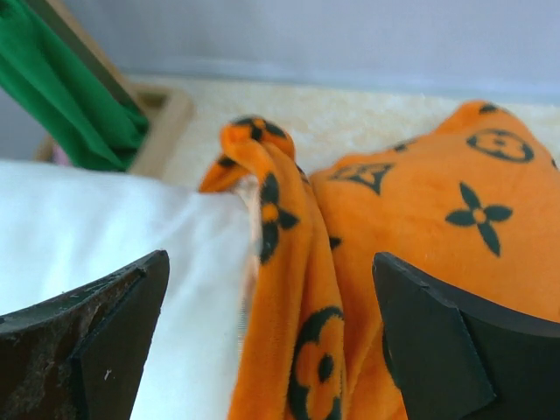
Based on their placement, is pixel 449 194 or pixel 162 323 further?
pixel 449 194

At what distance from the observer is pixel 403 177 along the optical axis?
28.4cm

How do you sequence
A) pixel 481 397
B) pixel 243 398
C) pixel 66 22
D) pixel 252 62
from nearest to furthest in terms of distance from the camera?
pixel 481 397
pixel 243 398
pixel 66 22
pixel 252 62

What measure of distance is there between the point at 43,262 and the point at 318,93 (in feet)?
1.574

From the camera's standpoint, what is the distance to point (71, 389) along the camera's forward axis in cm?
7.9

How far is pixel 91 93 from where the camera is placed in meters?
0.425

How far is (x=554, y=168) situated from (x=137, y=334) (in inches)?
13.96

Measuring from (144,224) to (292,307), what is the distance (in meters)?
0.112

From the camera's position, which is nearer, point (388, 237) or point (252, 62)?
point (388, 237)

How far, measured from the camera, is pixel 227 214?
0.252 meters

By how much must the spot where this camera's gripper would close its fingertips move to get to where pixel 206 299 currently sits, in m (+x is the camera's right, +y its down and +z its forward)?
(-0.042, 0.034, 0.063)

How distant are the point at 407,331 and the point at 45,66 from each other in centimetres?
41.9

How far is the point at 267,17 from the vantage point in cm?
53.0

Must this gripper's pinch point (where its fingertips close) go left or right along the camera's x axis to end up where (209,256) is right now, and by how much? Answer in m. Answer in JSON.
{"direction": "left", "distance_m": 0.042}

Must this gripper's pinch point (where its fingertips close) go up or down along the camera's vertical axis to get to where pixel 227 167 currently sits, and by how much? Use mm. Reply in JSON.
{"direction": "up", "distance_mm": 66}

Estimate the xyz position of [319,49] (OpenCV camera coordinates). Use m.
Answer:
(0.065, -0.266, 0.554)

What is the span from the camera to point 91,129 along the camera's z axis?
17.17 inches

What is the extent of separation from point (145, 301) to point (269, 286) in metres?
0.091

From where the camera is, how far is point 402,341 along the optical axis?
118mm

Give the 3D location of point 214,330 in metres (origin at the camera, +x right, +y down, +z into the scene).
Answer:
(-0.039, 0.071, 0.206)

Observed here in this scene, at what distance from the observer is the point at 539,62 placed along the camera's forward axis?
0.462 m

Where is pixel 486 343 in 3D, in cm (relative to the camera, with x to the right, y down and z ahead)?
(4.4, 2.8, 7.2)

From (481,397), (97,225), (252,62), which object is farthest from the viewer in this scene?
(252,62)

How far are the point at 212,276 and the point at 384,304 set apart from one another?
118 mm

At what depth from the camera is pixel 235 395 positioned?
18.3 cm

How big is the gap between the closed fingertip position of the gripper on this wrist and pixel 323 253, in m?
0.088
